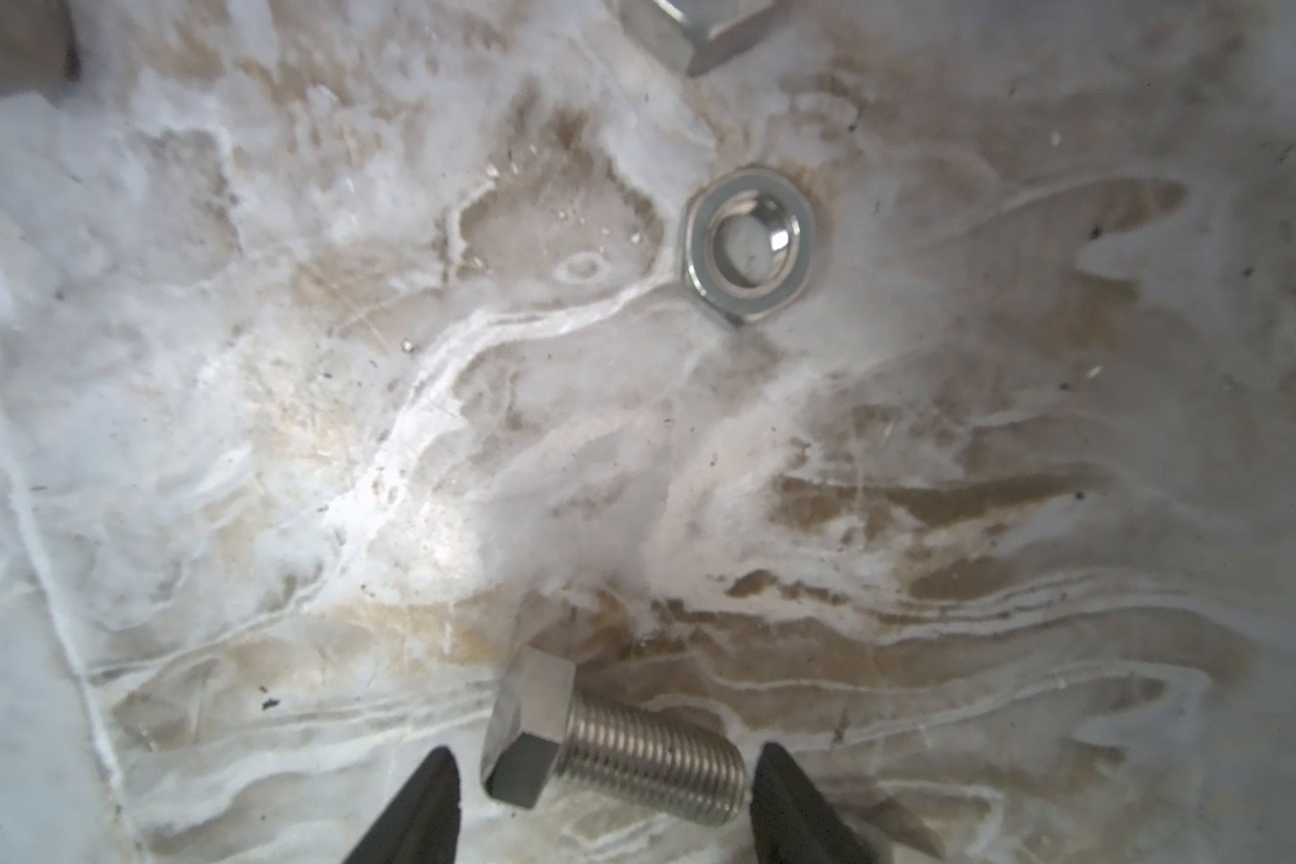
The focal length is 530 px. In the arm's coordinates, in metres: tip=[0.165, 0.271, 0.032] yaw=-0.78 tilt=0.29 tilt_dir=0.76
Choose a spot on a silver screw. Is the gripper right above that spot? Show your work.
Silver screw: pixel (558, 733)
Where the gripper would land: (610, 767)
Error right in the picture: about -0.009 m
Error up in the picture: about 0.011 m
Picture right, in the arm's axes = (cos(yaw), sin(yaw)) = (cos(-0.78), sin(-0.78)) = (0.711, -0.703)
Picture up, in the arm's axes = (-sin(yaw), cos(yaw)) = (0.703, 0.711)
Move = error right * picture right + error up * picture up = -0.009 * (0.711, -0.703) + 0.011 * (0.703, 0.711) = (0.001, 0.014) m
New position = tip + move = (0.165, 0.271) + (0.001, 0.014) = (0.166, 0.285) m
Distance to move = sqrt(0.001^2 + 0.014^2) = 0.014 m
Lined up (within 0.02 m)? 0.014 < 0.02, so yes
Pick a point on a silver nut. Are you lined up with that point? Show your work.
Silver nut: pixel (690, 34)
Where the gripper would land: (610, 767)
Error right in the picture: about 0.012 m
Error up in the picture: about 0.113 m
Picture right, in the arm's axes = (cos(yaw), sin(yaw)) = (cos(-0.78), sin(-0.78)) = (0.711, -0.703)
Picture up, in the arm's axes = (-sin(yaw), cos(yaw)) = (0.703, 0.711)
Move = error right * picture right + error up * picture up = 0.012 * (0.711, -0.703) + 0.113 * (0.703, 0.711) = (0.088, 0.072) m
New position = tip + move = (0.165, 0.271) + (0.088, 0.072) = (0.253, 0.343) m
Distance to move = sqrt(0.088^2 + 0.072^2) = 0.114 m
Lined up (within 0.02 m)? 0.114 >= 0.02, so no
